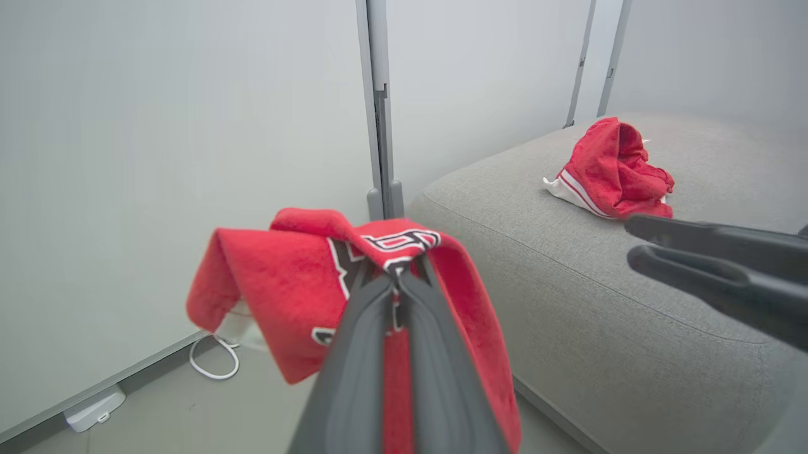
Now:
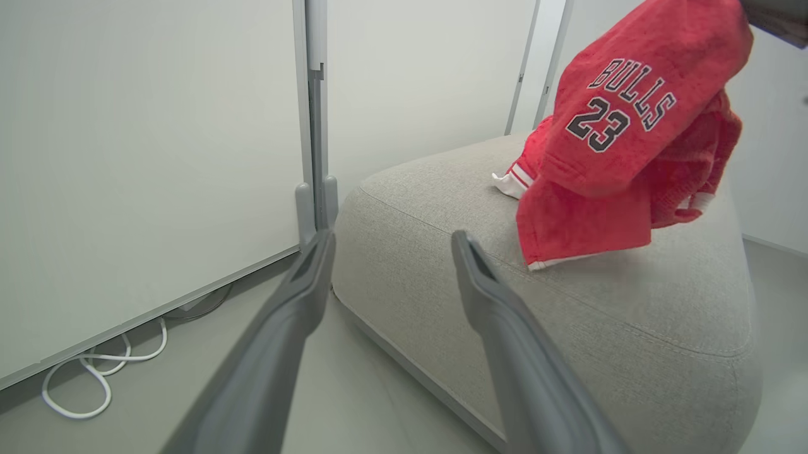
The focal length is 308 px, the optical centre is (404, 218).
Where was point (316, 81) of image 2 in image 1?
[381, 99]
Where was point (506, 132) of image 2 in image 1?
[568, 119]
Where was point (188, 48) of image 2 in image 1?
[283, 90]
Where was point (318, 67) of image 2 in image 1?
[382, 87]
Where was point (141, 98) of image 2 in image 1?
[252, 134]
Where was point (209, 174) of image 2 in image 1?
[301, 188]
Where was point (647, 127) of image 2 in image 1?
moved
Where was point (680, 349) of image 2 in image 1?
[708, 335]
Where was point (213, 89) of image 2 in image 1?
[302, 119]
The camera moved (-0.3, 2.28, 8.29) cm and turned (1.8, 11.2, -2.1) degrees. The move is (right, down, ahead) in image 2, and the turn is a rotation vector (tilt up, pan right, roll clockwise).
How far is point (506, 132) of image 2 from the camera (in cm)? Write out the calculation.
Same point in image 1: (568, 119)
Lens distortion: small
With the camera's turn undone = (568, 119) rotated by (-1.8, -11.2, 2.1) degrees = (499, 141)
Parallax in y = 141 − 132 = 9 px, too small to triangulate
Estimated depth ≈ 149.0 cm
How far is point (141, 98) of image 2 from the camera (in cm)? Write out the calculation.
Same point in image 1: (252, 134)
Lens distortion: too large to triangulate
Estimated depth ≈ 43.6 cm
